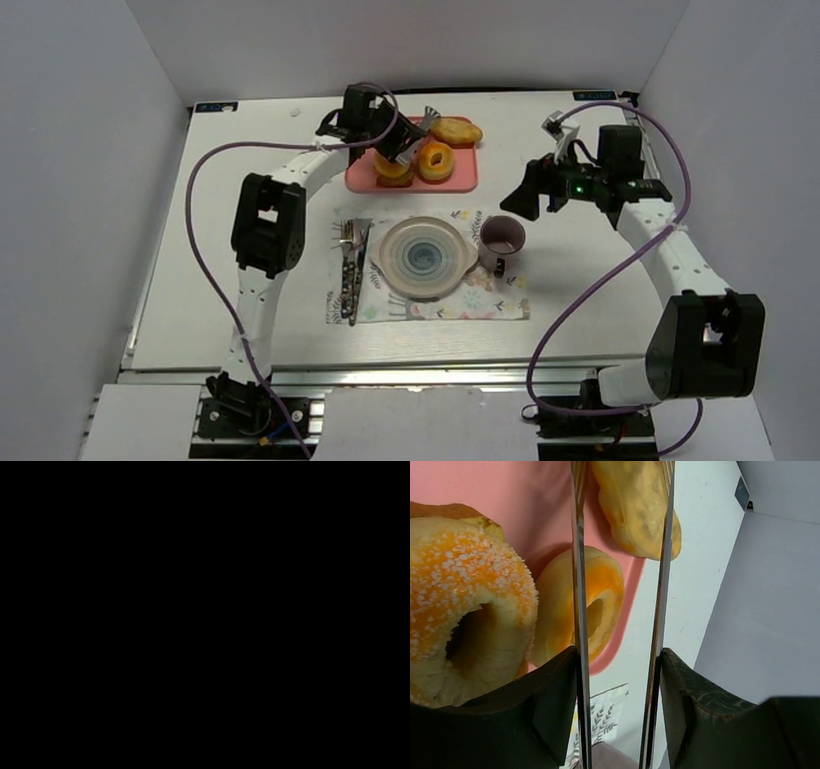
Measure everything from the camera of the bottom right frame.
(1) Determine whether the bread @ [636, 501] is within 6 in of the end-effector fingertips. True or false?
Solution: True.
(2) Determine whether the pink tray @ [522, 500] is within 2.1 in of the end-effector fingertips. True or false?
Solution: False.
